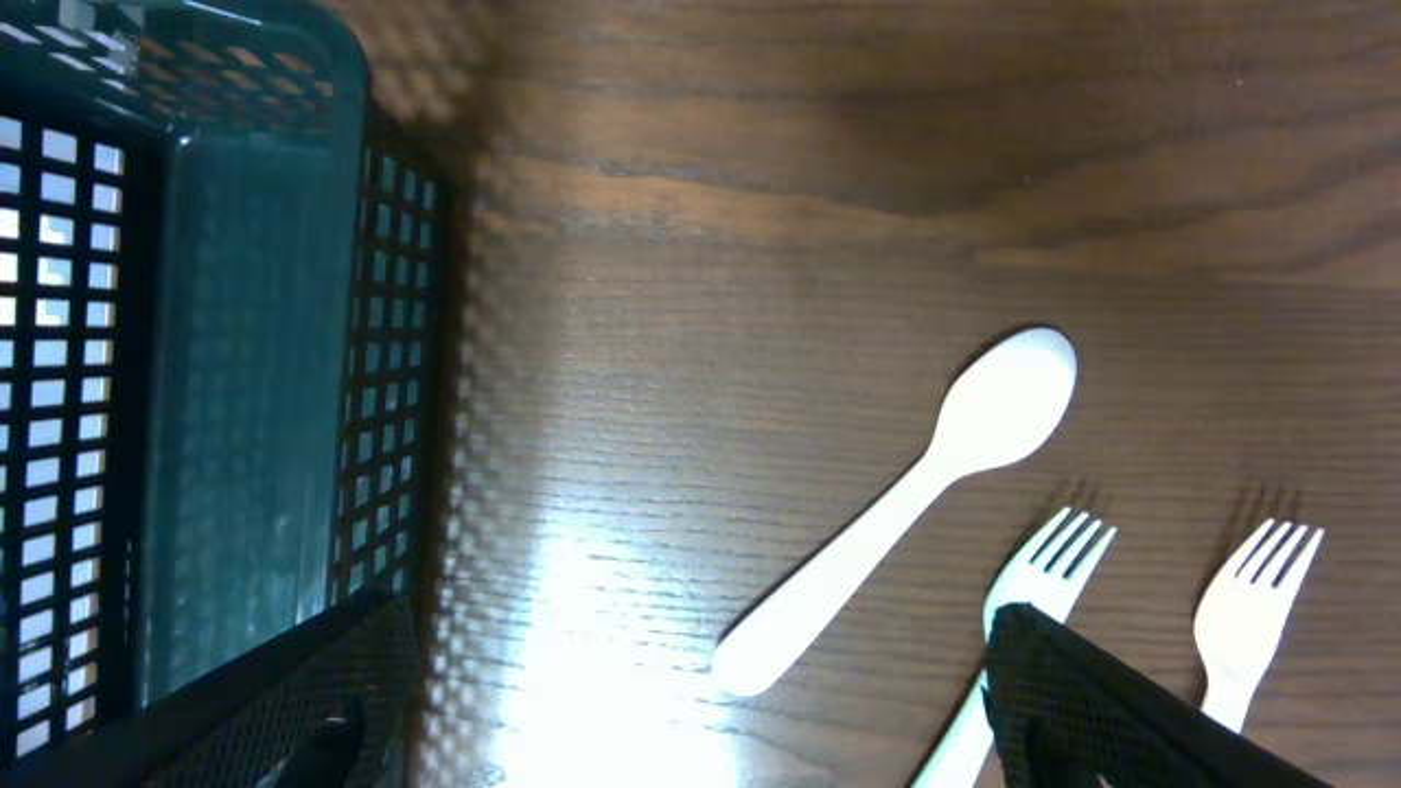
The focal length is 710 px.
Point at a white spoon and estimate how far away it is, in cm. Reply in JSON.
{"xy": [1010, 395], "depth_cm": 22.8}
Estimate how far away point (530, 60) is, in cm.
23.4
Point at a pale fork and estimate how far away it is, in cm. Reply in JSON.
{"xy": [1248, 600], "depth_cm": 22.8}
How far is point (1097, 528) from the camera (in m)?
0.231
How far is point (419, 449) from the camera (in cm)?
23.5
